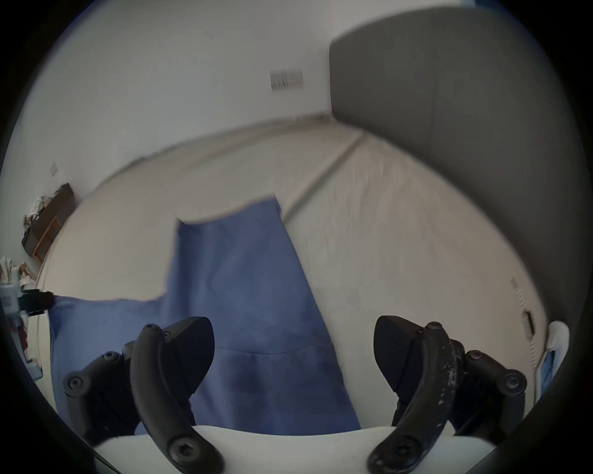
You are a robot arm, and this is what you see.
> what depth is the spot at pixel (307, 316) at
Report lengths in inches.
5.6 inches
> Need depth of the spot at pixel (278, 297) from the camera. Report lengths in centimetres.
15.8 centimetres
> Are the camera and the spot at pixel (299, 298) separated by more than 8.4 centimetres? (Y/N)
Y
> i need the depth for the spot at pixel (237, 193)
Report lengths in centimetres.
29.5 centimetres
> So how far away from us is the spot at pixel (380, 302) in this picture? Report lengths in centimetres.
14.6 centimetres
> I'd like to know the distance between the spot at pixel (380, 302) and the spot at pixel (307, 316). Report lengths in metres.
0.070 metres
